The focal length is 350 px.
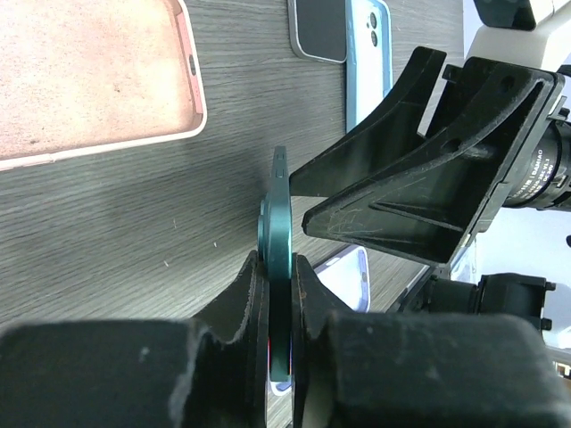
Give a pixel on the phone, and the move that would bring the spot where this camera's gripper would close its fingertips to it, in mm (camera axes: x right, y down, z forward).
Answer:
(280,214), offset (2, -19, -38)

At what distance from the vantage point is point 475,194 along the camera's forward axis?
0.171m

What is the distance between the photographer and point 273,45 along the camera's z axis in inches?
9.74

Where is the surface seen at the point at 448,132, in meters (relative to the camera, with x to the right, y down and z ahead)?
(0.075, -0.039, 0.162)

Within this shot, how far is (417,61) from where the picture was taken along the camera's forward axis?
209 millimetres

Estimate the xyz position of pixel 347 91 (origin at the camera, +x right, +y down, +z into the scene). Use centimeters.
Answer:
(5.6, -11.4, 31.8)

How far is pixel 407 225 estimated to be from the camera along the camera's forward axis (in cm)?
18.8

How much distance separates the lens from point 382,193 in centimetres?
17.3

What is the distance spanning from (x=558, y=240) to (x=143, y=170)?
0.740 metres

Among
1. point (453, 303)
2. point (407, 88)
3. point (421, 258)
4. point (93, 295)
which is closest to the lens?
point (93, 295)

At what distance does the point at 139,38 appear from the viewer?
0.174m

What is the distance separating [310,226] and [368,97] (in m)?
0.222

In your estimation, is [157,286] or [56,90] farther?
[157,286]

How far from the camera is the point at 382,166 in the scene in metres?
0.227

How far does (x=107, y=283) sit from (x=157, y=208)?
4.5cm

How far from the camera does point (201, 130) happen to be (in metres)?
0.206

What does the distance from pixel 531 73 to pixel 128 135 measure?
18.2cm

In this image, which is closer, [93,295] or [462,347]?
[462,347]
